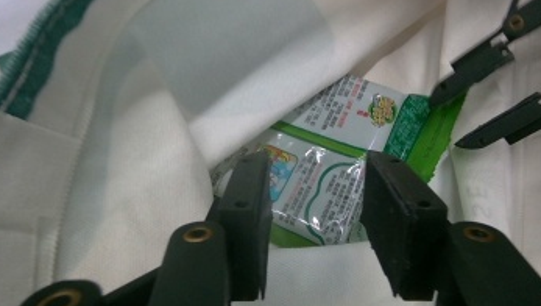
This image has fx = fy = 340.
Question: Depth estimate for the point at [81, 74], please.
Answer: It's about 10.7 cm away.

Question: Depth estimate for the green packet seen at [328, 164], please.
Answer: It's about 16.4 cm away.

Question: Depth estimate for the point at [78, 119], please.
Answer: It's about 10.7 cm away.

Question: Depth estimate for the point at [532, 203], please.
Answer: It's about 16.4 cm away.

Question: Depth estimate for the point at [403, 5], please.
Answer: It's about 20.2 cm away.

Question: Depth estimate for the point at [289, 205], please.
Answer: It's about 15.6 cm away.

